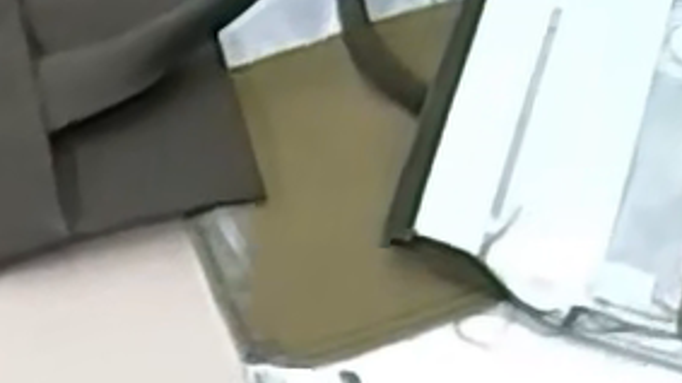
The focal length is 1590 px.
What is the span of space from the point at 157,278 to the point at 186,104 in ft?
0.228

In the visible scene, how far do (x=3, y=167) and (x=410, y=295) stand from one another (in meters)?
0.143

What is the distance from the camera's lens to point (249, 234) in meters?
0.520

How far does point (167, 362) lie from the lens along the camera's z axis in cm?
49.4

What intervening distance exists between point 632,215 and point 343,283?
3.80 inches

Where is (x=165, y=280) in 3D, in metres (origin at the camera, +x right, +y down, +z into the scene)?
(-0.056, 0.028, 0.509)

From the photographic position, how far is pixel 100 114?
1.770 ft

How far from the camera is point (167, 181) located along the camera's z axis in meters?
0.529

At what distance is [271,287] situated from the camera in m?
0.505

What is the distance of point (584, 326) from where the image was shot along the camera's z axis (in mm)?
497

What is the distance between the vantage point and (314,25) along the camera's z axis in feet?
1.906

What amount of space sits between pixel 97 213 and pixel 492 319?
13.3 cm

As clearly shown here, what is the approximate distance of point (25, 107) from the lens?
1.785ft

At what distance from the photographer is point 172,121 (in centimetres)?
54.6

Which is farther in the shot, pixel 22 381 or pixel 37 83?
pixel 37 83

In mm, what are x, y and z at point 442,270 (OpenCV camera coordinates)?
(32, 25, 505)

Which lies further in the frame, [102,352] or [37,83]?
[37,83]

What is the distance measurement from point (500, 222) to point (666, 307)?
0.059 m

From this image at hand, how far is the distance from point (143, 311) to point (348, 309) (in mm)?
65

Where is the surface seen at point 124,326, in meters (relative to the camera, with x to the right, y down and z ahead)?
(-0.068, 0.042, 0.501)
